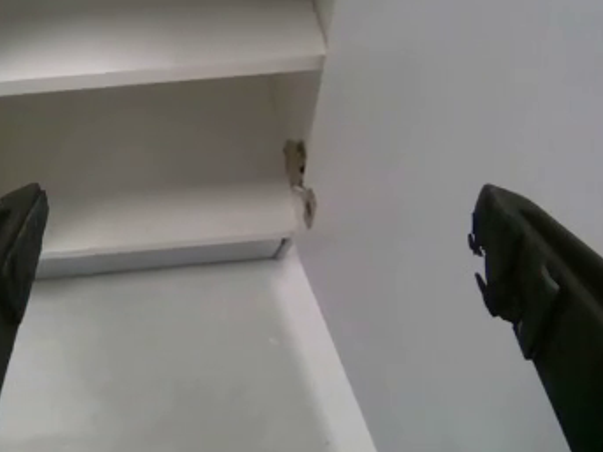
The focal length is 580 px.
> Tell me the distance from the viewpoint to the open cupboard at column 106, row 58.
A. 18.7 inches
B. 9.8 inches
A
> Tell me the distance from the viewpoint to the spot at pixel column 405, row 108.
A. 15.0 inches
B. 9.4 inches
A
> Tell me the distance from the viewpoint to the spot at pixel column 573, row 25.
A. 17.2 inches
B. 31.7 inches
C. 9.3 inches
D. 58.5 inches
C
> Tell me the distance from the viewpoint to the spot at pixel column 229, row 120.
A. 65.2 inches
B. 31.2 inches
B
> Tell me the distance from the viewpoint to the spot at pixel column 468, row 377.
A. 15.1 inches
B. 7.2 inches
A
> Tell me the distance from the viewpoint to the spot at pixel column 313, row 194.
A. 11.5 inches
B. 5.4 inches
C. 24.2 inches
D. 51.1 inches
C
